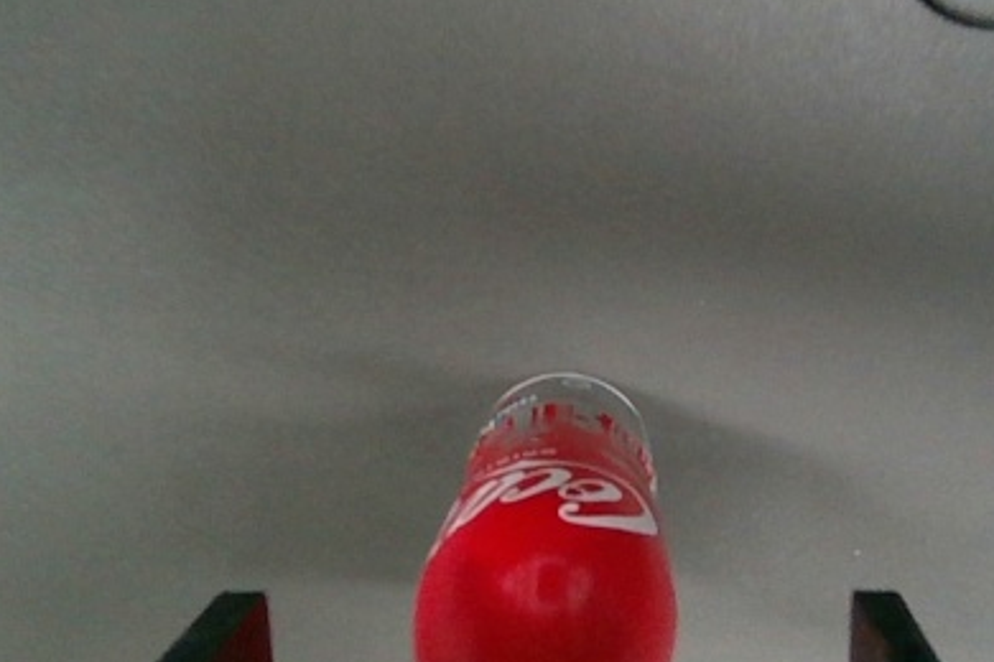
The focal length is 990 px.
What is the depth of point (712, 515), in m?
0.293
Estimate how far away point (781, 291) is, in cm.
28.6
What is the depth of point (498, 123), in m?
0.277
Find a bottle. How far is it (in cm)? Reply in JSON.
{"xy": [544, 622], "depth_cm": 15.5}
